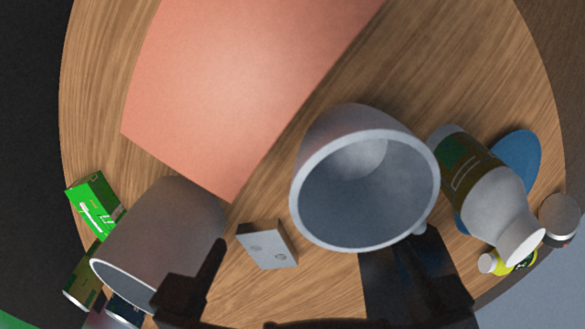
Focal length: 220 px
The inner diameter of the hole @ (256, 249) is 1.3 cm.
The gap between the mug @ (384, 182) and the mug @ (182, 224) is 8.6 cm.
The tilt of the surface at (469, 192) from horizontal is 89°.
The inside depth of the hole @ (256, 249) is 0.3 cm.
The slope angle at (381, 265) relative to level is 90°.
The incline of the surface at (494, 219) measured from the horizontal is 63°.
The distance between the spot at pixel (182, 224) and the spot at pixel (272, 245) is 9.0 cm.
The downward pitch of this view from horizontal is 59°.
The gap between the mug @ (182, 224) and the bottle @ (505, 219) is 18.3 cm.
